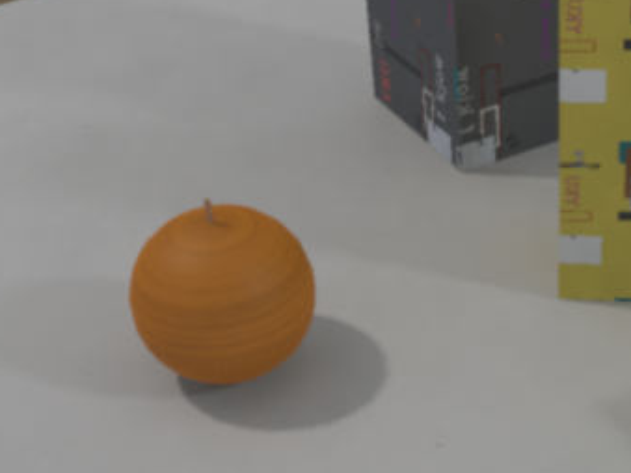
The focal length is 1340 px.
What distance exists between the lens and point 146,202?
647 mm

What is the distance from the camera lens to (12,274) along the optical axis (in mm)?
606

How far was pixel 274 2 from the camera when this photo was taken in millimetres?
827

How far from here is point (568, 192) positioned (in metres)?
0.519

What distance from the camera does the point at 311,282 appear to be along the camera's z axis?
1.680 ft

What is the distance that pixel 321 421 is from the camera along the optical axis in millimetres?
502

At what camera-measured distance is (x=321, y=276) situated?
0.581 m

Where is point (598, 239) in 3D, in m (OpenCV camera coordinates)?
(0.113, 0.001, 0.528)

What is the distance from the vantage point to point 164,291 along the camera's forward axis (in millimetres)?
492

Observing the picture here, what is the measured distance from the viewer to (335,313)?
557 mm
